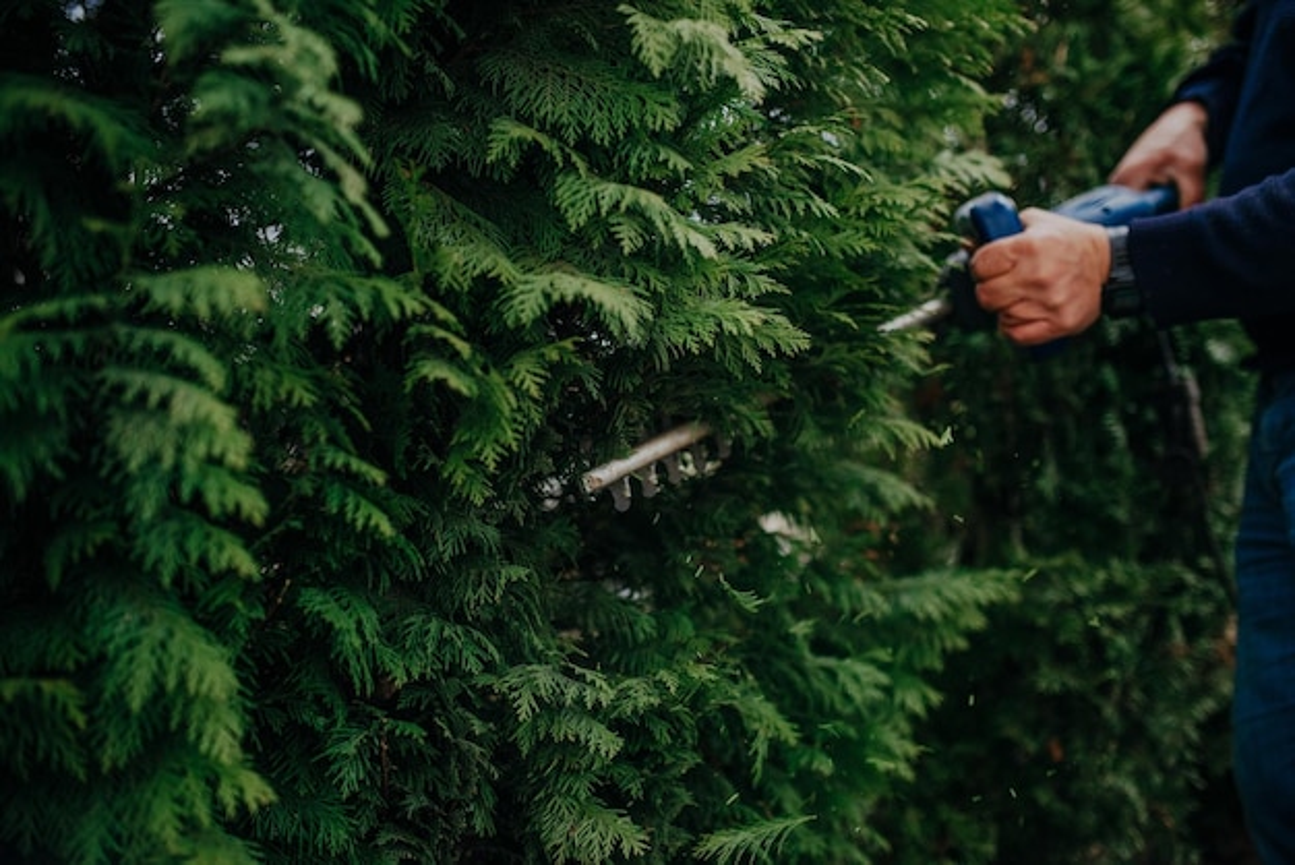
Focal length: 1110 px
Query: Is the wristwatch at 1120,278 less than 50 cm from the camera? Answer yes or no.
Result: No
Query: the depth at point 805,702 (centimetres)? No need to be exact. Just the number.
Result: 82
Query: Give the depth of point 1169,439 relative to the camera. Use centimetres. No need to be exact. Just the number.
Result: 100
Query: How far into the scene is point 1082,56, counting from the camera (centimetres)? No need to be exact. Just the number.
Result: 101
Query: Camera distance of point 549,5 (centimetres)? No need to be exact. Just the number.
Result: 64
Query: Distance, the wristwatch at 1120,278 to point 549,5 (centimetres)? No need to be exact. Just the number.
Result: 41
